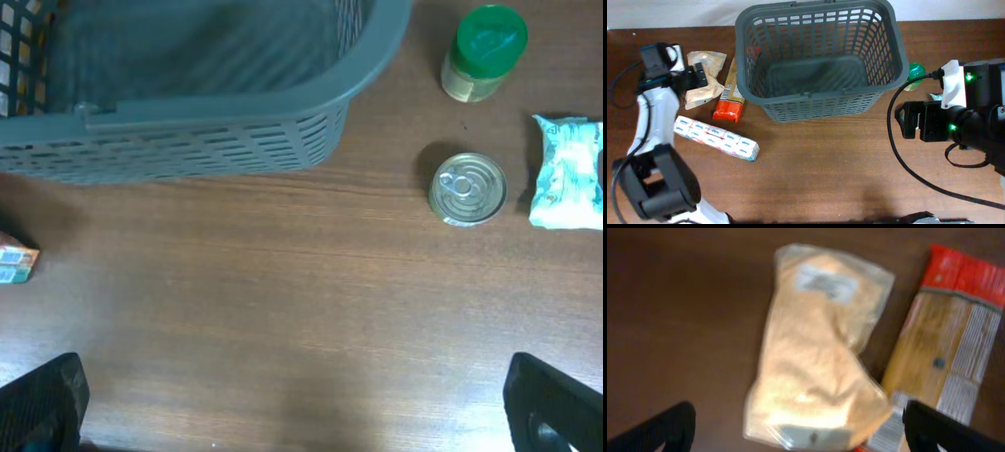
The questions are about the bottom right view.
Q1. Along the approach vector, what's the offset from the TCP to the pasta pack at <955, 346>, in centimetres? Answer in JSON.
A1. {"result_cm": 11.1}

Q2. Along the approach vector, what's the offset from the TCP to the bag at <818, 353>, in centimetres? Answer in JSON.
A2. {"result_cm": 11.7}

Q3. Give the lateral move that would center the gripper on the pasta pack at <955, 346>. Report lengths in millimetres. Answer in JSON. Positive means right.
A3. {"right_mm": 153}

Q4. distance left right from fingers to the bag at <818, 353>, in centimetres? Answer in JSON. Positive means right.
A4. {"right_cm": 1.3}

